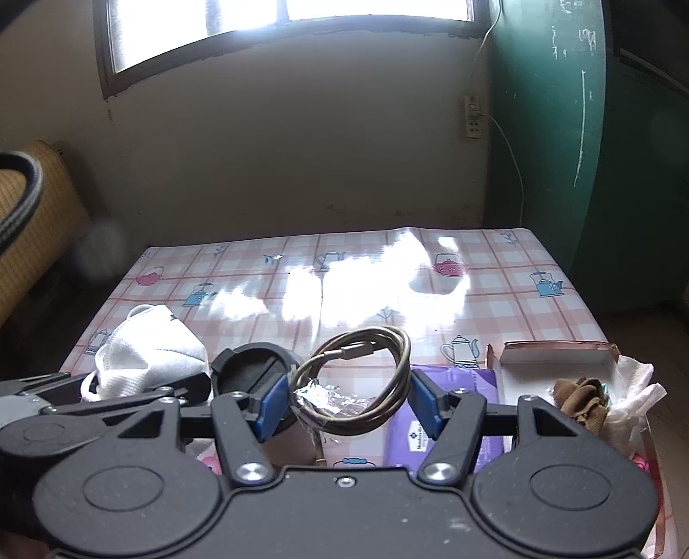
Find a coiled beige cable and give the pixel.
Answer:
(401, 366)

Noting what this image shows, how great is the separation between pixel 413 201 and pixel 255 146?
0.623 m

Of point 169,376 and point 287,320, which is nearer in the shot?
point 169,376

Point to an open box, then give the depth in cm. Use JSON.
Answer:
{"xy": [556, 359], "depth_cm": 33.0}

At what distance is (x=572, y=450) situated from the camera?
54 millimetres

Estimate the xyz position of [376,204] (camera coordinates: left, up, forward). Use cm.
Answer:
(-11.2, 37.3, 117.1)

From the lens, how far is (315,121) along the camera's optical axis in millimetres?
952

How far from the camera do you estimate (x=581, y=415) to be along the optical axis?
214 mm

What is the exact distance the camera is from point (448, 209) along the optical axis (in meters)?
1.194

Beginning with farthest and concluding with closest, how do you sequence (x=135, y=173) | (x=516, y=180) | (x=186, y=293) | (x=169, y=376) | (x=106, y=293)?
1. (x=106, y=293)
2. (x=135, y=173)
3. (x=516, y=180)
4. (x=186, y=293)
5. (x=169, y=376)

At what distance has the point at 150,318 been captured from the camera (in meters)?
0.180

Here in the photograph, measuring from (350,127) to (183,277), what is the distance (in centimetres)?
75.9

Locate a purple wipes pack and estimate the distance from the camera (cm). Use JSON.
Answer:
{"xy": [402, 438], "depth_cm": 22.8}

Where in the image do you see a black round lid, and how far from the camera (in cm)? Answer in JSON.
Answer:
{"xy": [248, 366], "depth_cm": 24.5}

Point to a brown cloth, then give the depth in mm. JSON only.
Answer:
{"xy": [581, 398], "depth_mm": 224}

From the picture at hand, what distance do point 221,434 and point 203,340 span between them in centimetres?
40.2

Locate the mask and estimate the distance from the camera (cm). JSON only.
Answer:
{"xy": [147, 348], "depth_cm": 15.3}

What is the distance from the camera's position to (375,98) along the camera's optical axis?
0.909 metres

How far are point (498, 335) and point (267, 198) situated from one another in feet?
3.226

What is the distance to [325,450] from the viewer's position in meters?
0.298

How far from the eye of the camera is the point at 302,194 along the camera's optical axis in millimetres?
1126

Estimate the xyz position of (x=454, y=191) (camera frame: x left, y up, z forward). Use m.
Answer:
(-0.416, 0.429, 1.143)

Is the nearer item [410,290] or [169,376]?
[169,376]
